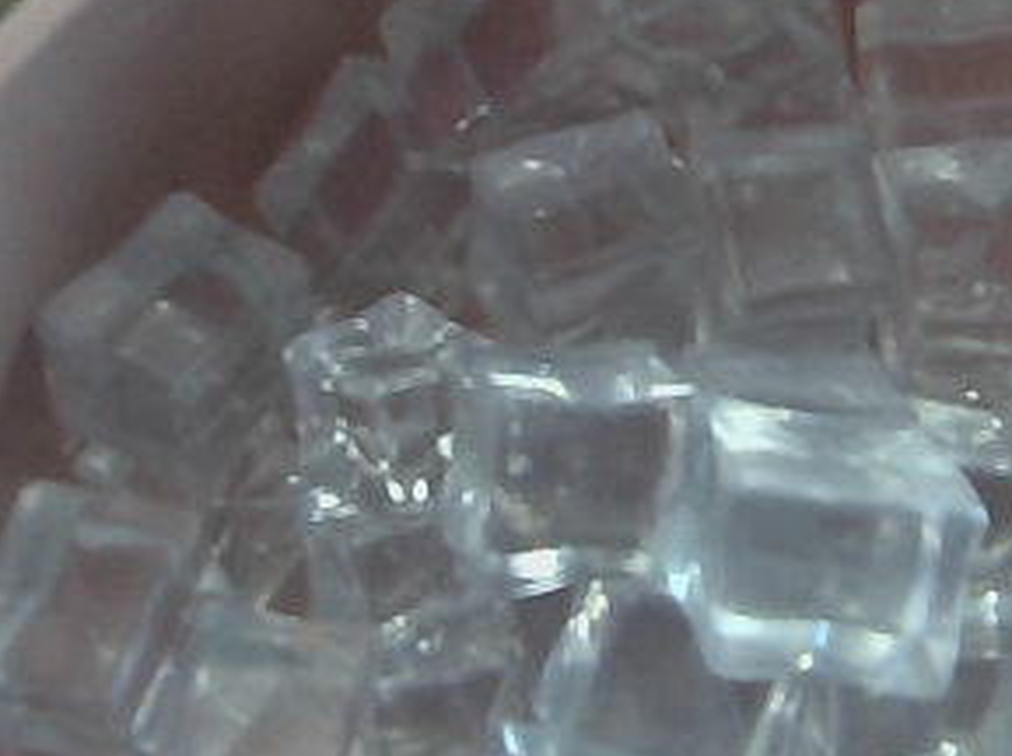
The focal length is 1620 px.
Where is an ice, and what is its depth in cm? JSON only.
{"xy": [50, 649], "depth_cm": 17.5}
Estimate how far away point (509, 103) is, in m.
0.180
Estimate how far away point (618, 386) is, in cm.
17.4
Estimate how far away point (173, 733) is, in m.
0.174
